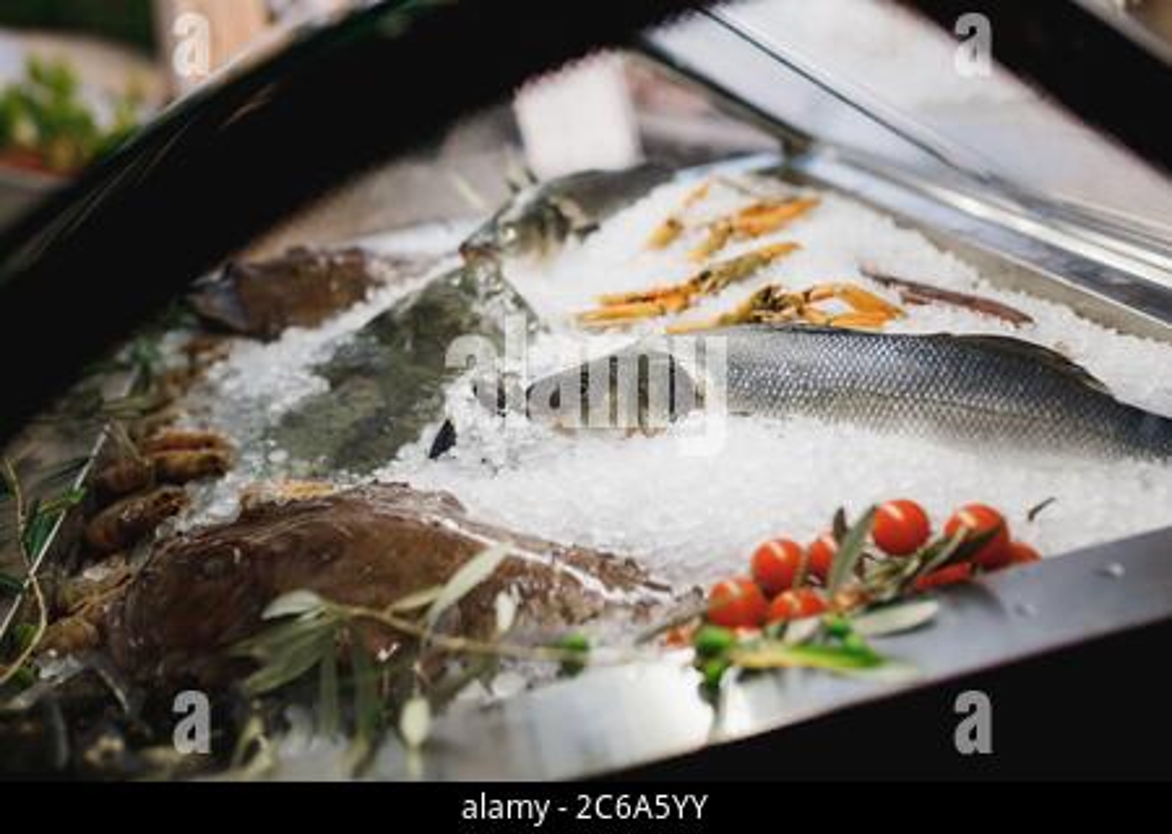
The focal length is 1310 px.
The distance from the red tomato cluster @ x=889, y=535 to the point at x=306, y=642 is 31 centimeters.
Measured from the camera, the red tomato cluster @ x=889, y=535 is 70 centimeters away.
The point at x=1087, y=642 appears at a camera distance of 59 centimeters.
